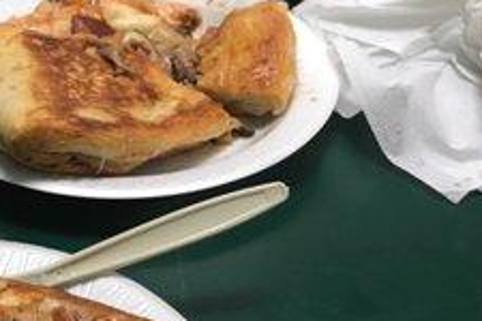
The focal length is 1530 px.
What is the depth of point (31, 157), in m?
0.657
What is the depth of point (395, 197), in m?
0.665
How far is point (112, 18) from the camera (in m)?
0.744
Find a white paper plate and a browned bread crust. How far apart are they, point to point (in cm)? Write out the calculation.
White paper plate: pixel (181, 163), depth ≈ 67.9 cm
Browned bread crust: pixel (251, 60), depth ≈ 69.6 cm
Gap across the image ≈ 5.9 cm
Depth gap = 69.6 − 67.9 = 1.7 cm
Straight-line distance = √(gap across the image² + depth gap²) = √(5.9² + 1.7²) = 6.1 cm
